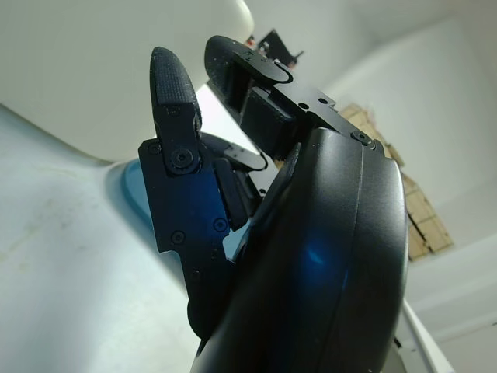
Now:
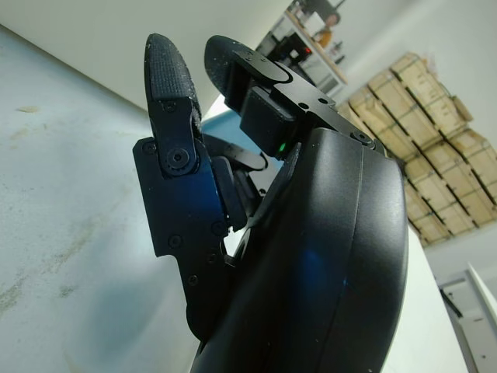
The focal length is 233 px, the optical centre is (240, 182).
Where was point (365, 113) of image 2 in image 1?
hidden
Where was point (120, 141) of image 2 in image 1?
[37, 180]
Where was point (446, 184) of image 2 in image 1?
hidden
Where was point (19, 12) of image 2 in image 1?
out of view
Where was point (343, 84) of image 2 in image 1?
hidden
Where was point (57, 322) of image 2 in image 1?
out of view
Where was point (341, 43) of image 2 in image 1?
hidden
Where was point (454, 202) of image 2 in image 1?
hidden
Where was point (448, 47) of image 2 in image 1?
[385, 103]
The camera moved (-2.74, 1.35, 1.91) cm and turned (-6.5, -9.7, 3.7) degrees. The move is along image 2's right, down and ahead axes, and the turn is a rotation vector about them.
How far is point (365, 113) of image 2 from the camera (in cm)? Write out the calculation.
Match in image 1: hidden, so can't triangulate
Depth ≈ 299.3 cm
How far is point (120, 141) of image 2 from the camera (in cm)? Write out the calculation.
Match in image 1: (37, 180)
Lens distortion: small
Corrected for the turn = (37, 180) rotated by (6.5, 9.7, -3.7) degrees = (97, 166)
Parallax in y = 166 - 141 = 25 px
Pixels from centre = 166 - 182 = -16 px
Depth = (focal length * move down - pixels from centre * move ahead) / parallax = (233 * 1.35 - (-16) * 1.91) / 25 = (314.55 - (-30.56)) / 25 = 345.11 / 25 = 13.8 cm
